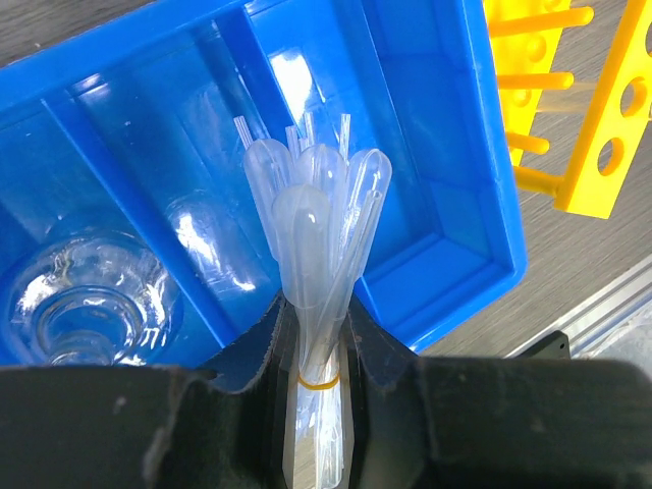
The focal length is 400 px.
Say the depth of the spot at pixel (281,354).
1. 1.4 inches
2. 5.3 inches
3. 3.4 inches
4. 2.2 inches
3. 3.4 inches
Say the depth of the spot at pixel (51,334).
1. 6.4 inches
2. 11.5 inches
1. 6.4 inches
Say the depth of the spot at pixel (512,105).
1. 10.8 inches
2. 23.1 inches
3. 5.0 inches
1. 10.8 inches
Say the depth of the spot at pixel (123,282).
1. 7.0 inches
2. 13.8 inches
1. 7.0 inches
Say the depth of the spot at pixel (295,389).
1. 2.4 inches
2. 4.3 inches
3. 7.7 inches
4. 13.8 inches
2. 4.3 inches
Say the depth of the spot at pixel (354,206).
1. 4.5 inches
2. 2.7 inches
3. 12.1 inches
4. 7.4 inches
1. 4.5 inches
